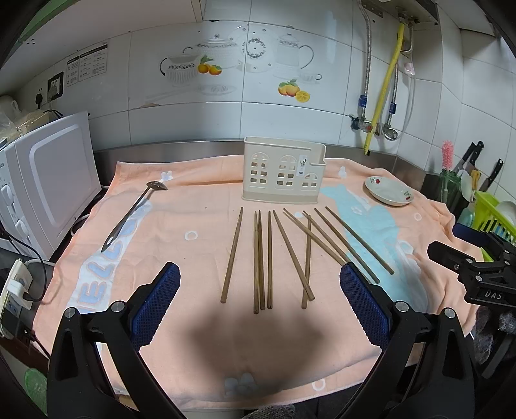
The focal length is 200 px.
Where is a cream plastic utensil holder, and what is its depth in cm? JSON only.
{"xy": [282, 170], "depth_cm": 43.9}
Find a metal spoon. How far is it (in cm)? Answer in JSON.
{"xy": [154, 185], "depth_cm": 44.1}
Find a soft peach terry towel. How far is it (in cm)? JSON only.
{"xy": [212, 354], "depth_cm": 17.8}
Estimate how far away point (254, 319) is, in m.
0.227
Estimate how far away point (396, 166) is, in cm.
67.3
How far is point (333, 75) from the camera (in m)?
0.482
